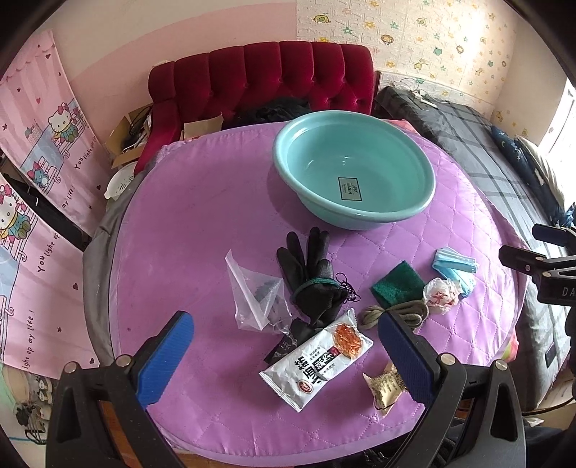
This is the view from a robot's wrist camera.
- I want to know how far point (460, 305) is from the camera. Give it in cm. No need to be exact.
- 28 centimeters
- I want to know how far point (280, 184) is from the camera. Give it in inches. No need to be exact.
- 16 inches
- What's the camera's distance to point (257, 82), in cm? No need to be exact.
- 88 centimeters
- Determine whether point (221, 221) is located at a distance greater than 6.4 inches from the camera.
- Yes
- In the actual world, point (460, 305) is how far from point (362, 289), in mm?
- 187 millimeters
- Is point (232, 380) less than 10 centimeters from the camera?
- No
